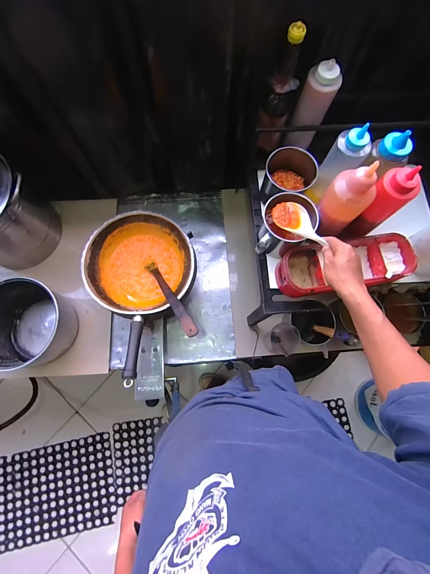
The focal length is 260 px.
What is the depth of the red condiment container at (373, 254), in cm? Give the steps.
Endpoints: (274, 275), (415, 255)
Real span ≈ 33.8 cm
Span in the image = √((415 - 274)² + (275 - 255)²) = 142 px
Depth = focal length · real span / span in the image = 260 · 33.8 / 142 = 61.9 cm
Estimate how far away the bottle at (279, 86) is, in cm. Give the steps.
Endpoints: (304, 22), (260, 150)
Real span ≈ 29.0 cm
Span in the image = √((304 - 260)² + (150 - 22)²) = 135 px
Depth = focal length · real span / span in the image = 260 · 29.0 / 135 = 55.9 cm
